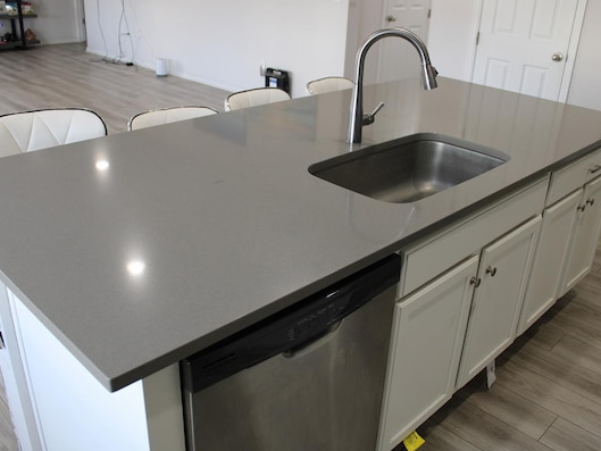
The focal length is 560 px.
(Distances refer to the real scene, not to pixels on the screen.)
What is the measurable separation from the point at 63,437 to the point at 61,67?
7.17 meters

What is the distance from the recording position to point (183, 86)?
6.89 meters

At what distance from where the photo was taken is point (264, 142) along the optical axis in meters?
1.96

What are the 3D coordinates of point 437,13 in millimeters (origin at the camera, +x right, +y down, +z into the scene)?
(1284, -1983, 5213)

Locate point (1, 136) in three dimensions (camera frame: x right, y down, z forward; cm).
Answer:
(-107, -32, 204)

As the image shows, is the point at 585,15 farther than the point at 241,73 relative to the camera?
No

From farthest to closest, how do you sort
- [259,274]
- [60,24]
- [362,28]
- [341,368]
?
[60,24]
[362,28]
[341,368]
[259,274]

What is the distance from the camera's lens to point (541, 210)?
210 centimetres

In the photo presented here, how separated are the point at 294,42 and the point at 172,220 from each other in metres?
4.86

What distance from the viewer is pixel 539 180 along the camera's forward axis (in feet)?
6.52

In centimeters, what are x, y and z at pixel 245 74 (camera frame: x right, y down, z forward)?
(-63, -174, 651)

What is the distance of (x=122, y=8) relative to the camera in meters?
7.82

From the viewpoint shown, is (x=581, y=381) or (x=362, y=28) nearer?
(x=581, y=381)

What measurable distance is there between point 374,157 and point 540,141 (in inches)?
27.0

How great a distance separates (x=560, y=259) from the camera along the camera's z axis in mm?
2461

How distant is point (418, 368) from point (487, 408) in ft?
2.15

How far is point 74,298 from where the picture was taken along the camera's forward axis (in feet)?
3.48

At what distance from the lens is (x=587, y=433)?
2.10 m

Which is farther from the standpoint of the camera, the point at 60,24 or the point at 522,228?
the point at 60,24

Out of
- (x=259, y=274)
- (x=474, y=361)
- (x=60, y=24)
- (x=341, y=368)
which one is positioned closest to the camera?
(x=259, y=274)

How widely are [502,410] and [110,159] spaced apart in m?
1.72

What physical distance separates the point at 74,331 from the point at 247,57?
5.84m

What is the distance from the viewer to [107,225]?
4.35 ft
